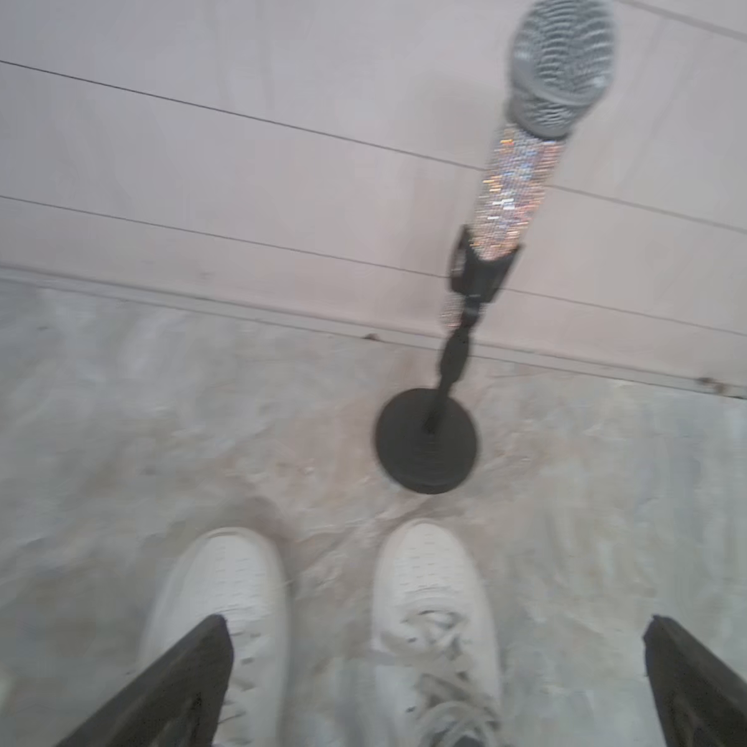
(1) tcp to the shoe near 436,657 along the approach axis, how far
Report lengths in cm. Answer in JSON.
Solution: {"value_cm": 12.6}
